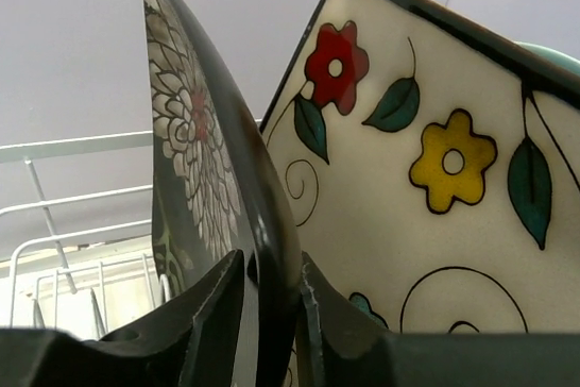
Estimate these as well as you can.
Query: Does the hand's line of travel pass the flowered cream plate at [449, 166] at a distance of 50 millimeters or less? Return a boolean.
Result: false
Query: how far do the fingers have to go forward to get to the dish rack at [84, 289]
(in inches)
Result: Still 2.8 inches.
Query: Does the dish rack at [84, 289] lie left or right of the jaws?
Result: Pretty sure it's left.
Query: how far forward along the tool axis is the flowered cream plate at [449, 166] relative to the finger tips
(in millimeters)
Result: About 20 millimeters, forward only.
